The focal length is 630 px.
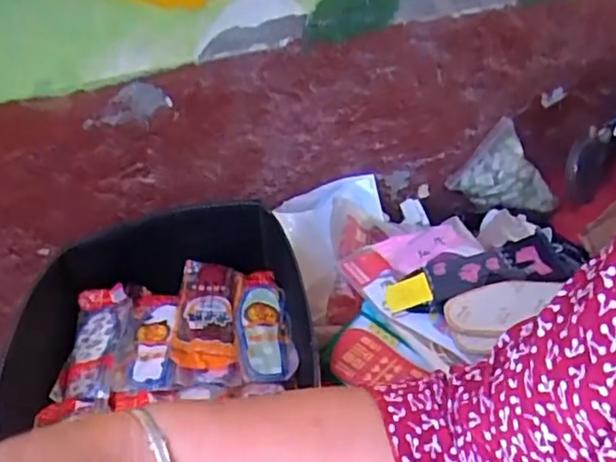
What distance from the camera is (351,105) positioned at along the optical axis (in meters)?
1.251

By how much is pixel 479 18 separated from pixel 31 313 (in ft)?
3.277

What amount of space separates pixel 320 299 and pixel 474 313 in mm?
477

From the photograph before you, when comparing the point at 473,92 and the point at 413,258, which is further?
the point at 473,92

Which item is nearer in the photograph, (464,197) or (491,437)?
(491,437)

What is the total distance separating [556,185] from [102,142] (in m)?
1.125

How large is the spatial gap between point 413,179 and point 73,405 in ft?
2.980

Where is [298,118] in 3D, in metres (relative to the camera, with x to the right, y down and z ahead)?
(-0.018, -0.218, 1.212)

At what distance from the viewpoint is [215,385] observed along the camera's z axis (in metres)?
0.793

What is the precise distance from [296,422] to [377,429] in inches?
1.73

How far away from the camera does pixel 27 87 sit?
38.46 inches

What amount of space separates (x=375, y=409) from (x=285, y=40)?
87.9 centimetres

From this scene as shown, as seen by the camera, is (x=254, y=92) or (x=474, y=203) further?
(x=474, y=203)

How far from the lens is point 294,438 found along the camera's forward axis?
0.326 meters

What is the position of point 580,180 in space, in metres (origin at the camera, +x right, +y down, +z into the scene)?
(0.690, -0.127, 1.589)

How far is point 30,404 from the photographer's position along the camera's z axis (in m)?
0.913

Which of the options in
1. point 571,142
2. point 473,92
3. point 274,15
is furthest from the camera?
point 571,142

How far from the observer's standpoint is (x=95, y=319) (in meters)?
0.898

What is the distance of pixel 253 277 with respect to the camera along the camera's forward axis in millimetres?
965

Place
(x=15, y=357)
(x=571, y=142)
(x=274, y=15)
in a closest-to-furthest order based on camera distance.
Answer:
(x=15, y=357) < (x=274, y=15) < (x=571, y=142)

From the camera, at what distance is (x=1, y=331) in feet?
3.557

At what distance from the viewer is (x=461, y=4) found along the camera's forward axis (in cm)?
122.5

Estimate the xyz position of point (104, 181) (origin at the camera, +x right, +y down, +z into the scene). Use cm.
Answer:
(-34.7, -8.4, 106.9)
